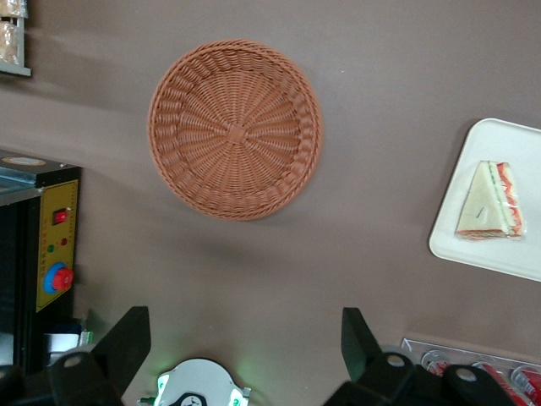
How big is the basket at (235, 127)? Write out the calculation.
Actual size ~ 28.8 cm
Edges: (235, 40), (235, 219)
Size in the image = 219 - 40 = 179 px
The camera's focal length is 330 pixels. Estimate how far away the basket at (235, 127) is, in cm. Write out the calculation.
Depth = focal length * actual size / size in the image = 330 * 28.8 / 179 = 53.1 cm
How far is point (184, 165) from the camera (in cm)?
59.4
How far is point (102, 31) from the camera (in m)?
0.56
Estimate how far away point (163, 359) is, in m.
0.71
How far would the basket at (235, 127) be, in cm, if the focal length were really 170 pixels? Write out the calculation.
Depth = focal length * actual size / size in the image = 170 * 28.8 / 179 = 27.4 cm
